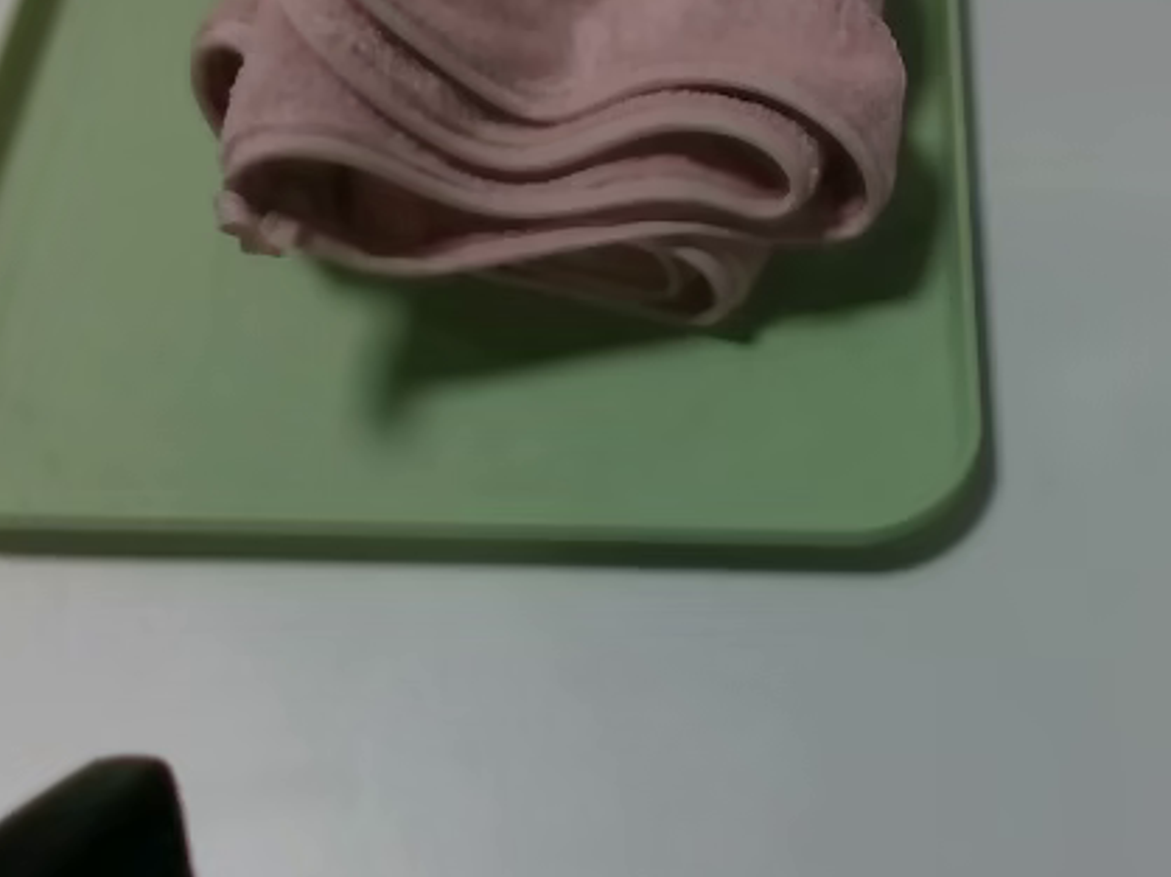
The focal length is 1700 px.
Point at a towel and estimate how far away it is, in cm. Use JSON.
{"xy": [558, 40], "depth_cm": 40.6}
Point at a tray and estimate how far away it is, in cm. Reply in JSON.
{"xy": [141, 390], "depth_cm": 40.7}
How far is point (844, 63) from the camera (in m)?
0.398
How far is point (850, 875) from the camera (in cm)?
34.5
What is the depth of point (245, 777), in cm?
35.7
